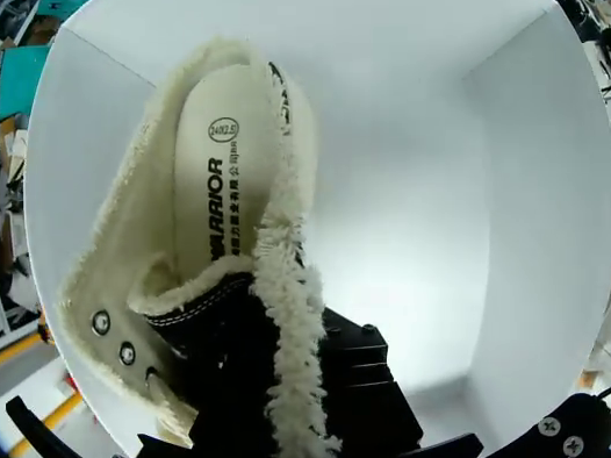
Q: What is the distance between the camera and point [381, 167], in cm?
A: 17.7 cm.
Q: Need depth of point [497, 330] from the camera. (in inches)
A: 6.9 in.
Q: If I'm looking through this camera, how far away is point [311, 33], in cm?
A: 12.8 cm.
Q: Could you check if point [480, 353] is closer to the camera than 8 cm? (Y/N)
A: N.
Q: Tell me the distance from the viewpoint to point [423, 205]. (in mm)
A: 181 mm.
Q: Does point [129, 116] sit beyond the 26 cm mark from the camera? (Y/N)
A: N.
